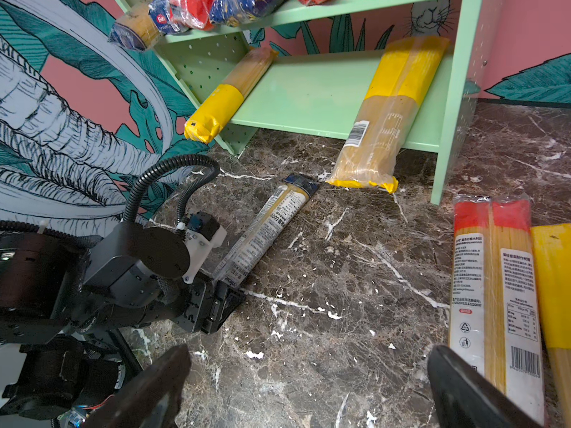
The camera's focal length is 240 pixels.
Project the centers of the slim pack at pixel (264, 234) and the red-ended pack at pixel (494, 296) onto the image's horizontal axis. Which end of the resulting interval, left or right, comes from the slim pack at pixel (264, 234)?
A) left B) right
A) left
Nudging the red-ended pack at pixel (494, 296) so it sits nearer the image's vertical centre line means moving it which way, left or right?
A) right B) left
B) left
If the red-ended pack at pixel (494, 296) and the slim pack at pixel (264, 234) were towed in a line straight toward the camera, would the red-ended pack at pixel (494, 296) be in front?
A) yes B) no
A) yes
